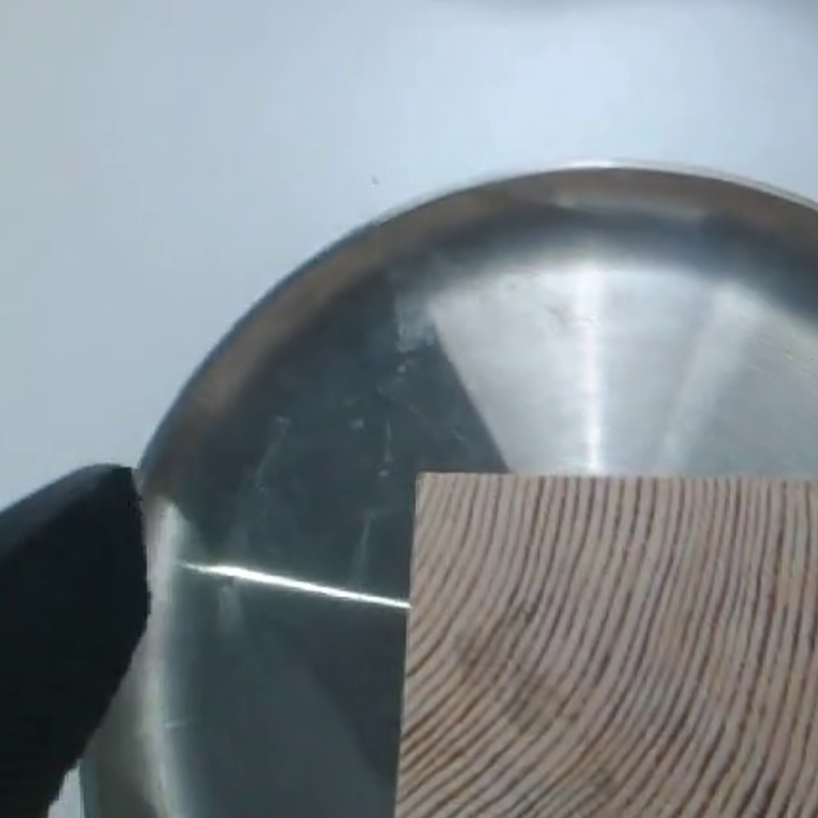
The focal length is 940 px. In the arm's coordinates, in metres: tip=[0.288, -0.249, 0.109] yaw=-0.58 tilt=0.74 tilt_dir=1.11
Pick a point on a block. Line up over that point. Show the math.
Block: at (633, 651)
Spot straight below the gripper: (546, 603)
Gap right in the image: about 0.016 m
Gap up in the image: about -0.008 m
Image right, in the arm's axes = (cos(yaw), sin(yaw)) = (cos(-0.58), sin(-0.58)) = (0.836, -0.548)
Image up, in the arm's axes = (-sin(yaw), cos(yaw)) = (0.548, 0.836)
Move = gap right * image right + gap up * image up = 0.016 * (0.836, -0.548) + (-0.008) * (0.548, 0.836) = (0.009, -0.015) m
Target = tip + move = (0.288, -0.249) + (0.009, -0.015) = (0.297, -0.264) m
Distance to move = sqrt(0.009^2 + (-0.015)^2) = 0.017 m
Lined up before the move (within 0.02 m)? 0.017 < 0.02, so yes
